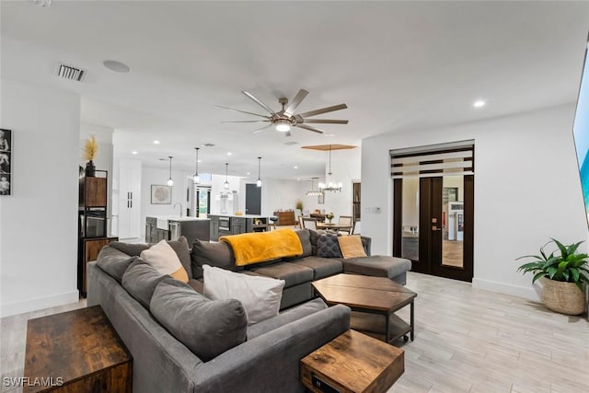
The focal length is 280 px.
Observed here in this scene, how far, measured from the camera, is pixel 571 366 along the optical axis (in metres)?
2.34

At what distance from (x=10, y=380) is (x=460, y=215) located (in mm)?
5704

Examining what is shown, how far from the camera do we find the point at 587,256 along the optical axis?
337 centimetres

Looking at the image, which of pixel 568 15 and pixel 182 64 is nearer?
pixel 568 15

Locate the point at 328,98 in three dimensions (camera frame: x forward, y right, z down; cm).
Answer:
(362, 43, -125)

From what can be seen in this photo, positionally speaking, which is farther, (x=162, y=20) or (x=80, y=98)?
(x=80, y=98)

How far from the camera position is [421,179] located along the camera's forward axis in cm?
531

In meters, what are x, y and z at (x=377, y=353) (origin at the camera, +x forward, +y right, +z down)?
(1.42, 0.42, 0.79)

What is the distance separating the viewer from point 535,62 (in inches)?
104

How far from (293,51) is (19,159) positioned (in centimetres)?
329

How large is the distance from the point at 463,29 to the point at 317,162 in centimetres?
759

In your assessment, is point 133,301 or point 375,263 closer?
point 133,301

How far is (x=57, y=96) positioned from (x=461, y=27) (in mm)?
4350

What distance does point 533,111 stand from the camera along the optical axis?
399 centimetres

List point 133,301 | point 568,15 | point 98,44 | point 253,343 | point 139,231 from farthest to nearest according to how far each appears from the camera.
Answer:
1. point 139,231
2. point 98,44
3. point 568,15
4. point 133,301
5. point 253,343

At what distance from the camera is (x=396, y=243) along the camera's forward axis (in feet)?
18.4

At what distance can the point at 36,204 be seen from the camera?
3301 mm

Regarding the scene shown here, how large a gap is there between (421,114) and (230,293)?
12.6 feet

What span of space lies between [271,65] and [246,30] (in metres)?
0.58

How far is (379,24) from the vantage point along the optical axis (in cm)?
210

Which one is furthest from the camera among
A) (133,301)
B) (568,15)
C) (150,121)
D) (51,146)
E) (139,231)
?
(139,231)

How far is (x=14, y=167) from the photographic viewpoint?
125 inches

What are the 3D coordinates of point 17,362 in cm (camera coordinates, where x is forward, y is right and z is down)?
(223, -219, 131)
